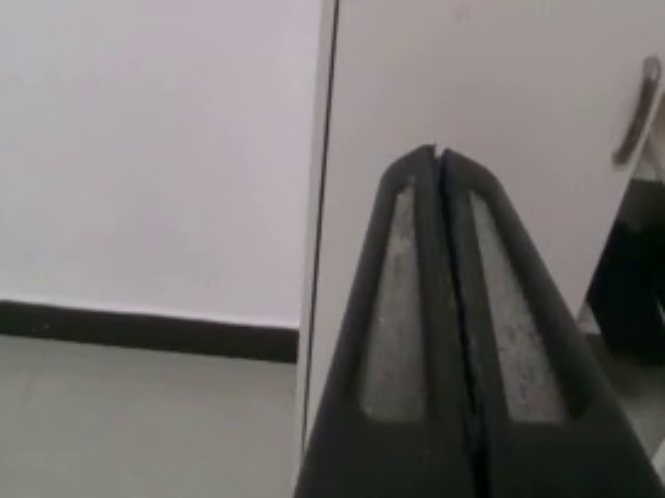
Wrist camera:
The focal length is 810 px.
1. camera to the point at x=94, y=334 distance pls
[1] 28.2 inches [2] 49.7 inches
2
2. What's the distance from my viewpoint to the point at x=170, y=3?
[1] 35.1 inches [2] 63.8 inches
1
3. camera to the point at x=180, y=462 distance pls
[1] 28.0 inches [2] 45.4 inches
2
